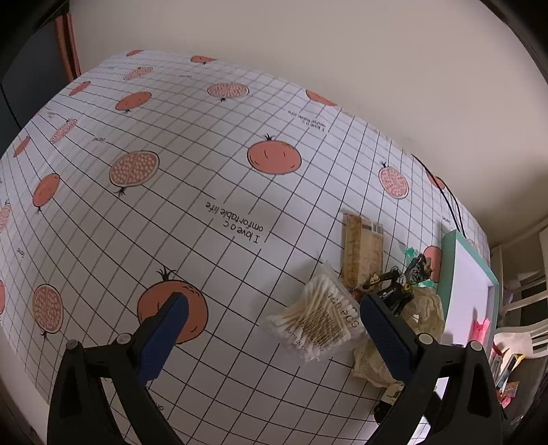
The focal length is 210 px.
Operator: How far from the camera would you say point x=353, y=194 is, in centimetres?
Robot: 26.3cm
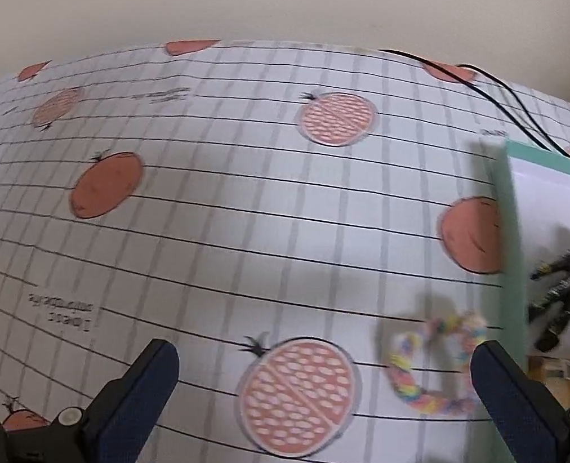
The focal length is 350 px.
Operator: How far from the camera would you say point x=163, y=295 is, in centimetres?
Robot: 20.6cm
